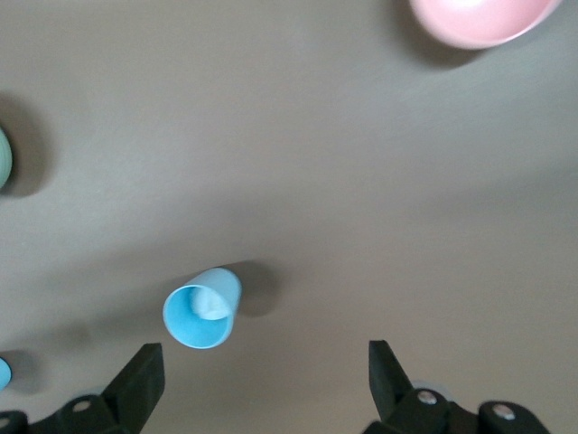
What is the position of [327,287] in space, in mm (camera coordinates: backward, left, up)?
(-441, -45, -88)

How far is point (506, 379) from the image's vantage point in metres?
0.443

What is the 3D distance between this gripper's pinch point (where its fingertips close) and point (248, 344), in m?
0.328

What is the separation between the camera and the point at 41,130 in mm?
419

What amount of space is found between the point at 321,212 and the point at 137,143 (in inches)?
9.20

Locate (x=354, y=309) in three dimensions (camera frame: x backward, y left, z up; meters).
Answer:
(-0.444, -0.080, -0.116)

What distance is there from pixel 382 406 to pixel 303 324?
1.107ft

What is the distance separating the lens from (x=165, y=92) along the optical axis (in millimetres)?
400

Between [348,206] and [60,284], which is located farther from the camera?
[60,284]

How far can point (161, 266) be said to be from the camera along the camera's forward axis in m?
0.448

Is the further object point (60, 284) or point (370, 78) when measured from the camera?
point (60, 284)

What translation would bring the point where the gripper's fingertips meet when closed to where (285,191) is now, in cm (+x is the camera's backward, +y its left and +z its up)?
(-25.4, -0.4, 9.2)

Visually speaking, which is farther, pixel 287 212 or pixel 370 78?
pixel 287 212

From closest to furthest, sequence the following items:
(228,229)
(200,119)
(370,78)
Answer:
1. (370,78)
2. (200,119)
3. (228,229)

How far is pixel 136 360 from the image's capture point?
130 mm

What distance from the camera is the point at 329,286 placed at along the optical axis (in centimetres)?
44.0

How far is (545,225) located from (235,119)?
37.5cm

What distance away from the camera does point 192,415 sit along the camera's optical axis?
495 millimetres

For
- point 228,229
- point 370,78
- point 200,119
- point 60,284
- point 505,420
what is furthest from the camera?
point 60,284

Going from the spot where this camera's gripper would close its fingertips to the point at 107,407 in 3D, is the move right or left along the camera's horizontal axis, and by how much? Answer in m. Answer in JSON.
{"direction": "left", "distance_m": 0.045}

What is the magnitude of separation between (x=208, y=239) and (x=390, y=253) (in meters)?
0.225

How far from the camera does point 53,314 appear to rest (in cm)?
47.7

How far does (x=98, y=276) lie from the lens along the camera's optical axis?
0.458m

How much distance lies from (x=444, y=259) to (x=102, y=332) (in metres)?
0.460

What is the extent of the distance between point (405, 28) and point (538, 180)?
221 mm

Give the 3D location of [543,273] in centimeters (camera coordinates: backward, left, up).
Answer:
(-40.8, -29.7, -6.5)

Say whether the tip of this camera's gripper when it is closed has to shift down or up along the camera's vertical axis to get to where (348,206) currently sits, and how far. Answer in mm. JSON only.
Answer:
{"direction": "up", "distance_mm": 74}
